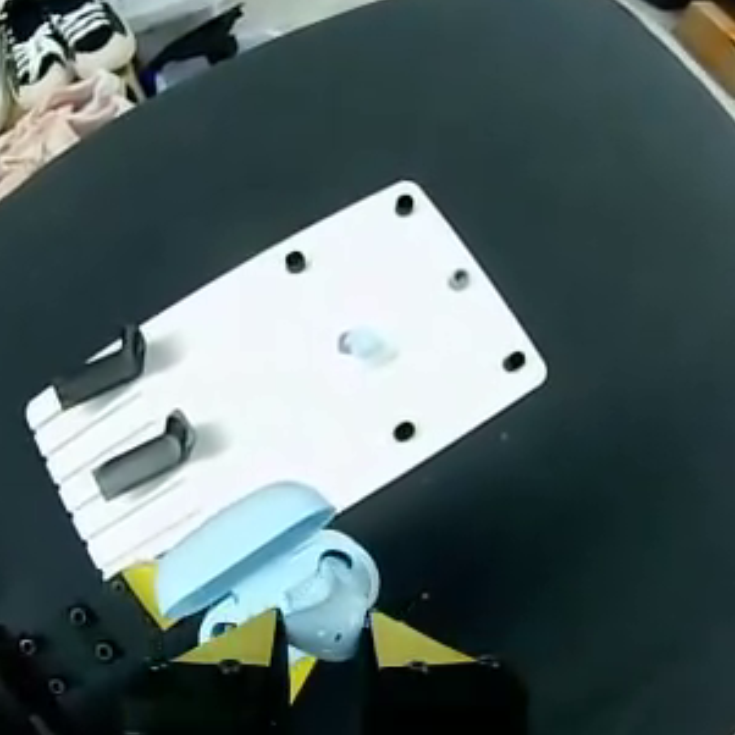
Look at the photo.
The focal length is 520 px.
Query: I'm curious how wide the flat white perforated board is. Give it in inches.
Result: 6.3 inches.
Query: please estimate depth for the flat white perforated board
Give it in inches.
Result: 11.7 inches.
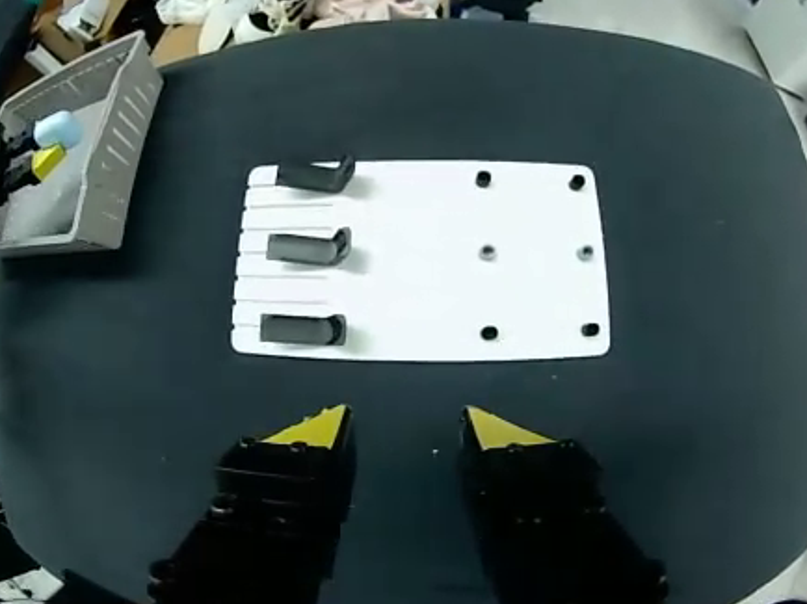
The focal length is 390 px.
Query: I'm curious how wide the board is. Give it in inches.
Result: 6.3 inches.
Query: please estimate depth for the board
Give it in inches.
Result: 11.7 inches.
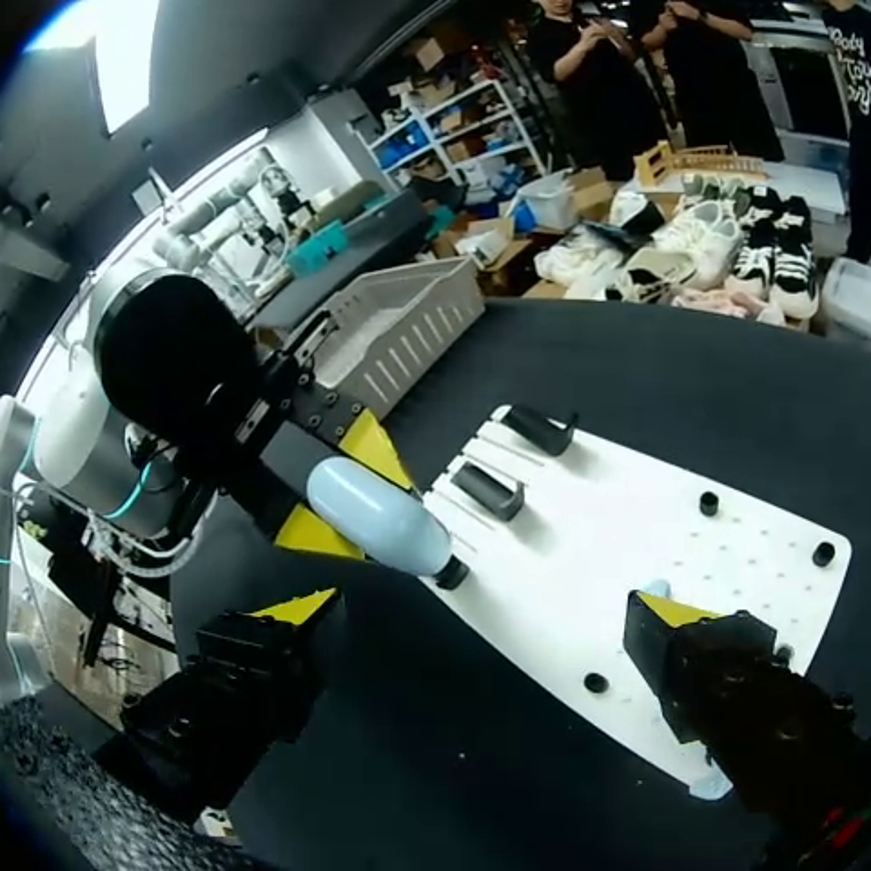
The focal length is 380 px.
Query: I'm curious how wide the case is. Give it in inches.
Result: 0.9 inches.
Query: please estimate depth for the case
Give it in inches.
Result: 4.5 inches.
